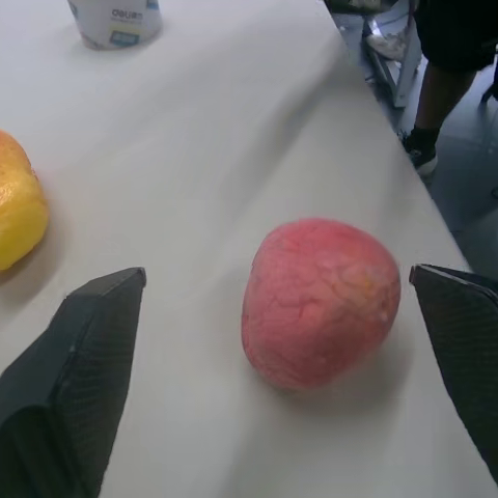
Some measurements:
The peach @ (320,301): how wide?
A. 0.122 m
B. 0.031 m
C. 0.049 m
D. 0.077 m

C. 0.049 m

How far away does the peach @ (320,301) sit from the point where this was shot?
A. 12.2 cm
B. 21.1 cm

A. 12.2 cm

